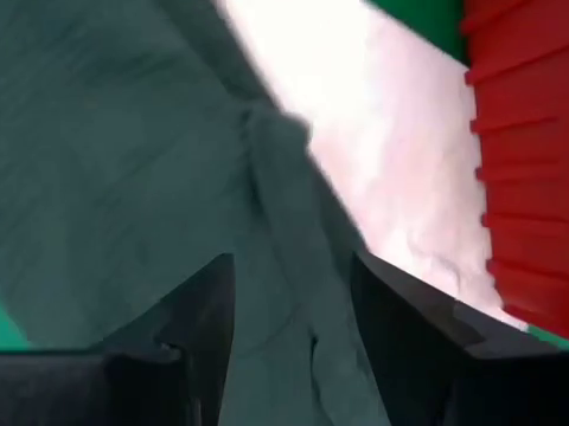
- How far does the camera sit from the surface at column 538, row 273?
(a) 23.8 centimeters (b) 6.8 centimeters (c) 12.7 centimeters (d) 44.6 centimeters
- a
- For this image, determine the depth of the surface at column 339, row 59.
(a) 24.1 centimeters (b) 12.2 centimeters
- a
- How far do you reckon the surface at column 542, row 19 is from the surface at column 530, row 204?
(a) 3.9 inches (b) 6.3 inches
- a
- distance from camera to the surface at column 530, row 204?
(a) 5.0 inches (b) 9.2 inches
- b
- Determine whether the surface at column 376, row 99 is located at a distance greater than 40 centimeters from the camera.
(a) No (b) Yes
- a
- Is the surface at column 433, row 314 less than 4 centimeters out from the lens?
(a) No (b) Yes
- a
